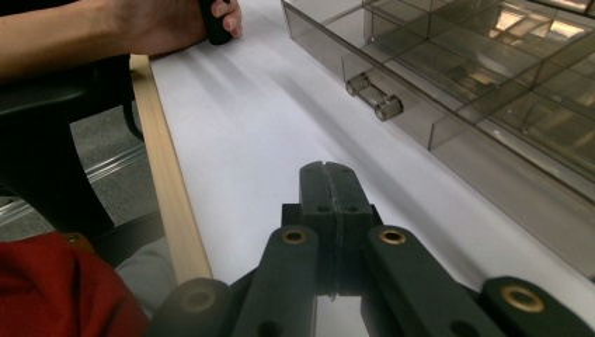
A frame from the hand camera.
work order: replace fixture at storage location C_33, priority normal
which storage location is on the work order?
C_33

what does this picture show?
a black robot gripper over a white tabletop, with a clear plastic divided container on the right and a person's hand at the top left.

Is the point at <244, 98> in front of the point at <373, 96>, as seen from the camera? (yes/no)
no

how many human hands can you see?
just one

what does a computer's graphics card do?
it handles the processing needed to draw images and video on the screen.

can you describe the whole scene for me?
a closed black gripper reaches over a white surface with a light wooden edge. a see-through plastic container with compartments sits on the right, and someone's hand holds a black object near the top. on the left there's a dark chair and some red fabric.

